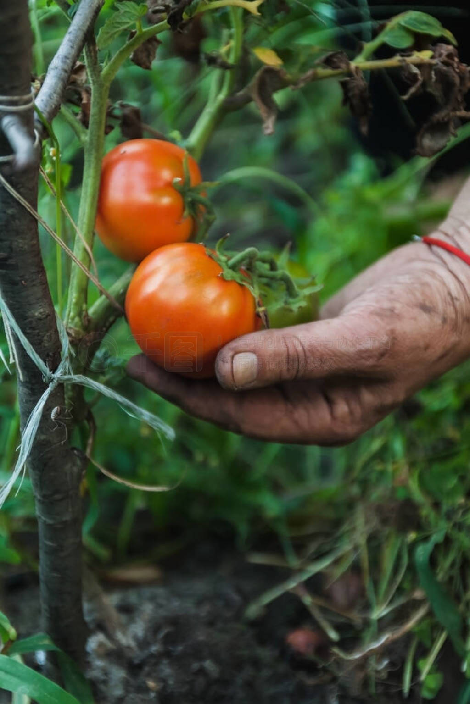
the ripe red tomato at (186, 308) width (cm): 6.1
line length the green unripe tomato at (300, 313) to the green leaf at (438, 596) (cm): 18.4
3D distance between the hairy plant stem at (89, 194) and the tomato stem at (224, 91) (cm): 10.5
breadth of the tomato stem at (224, 91) (cm): 1.1
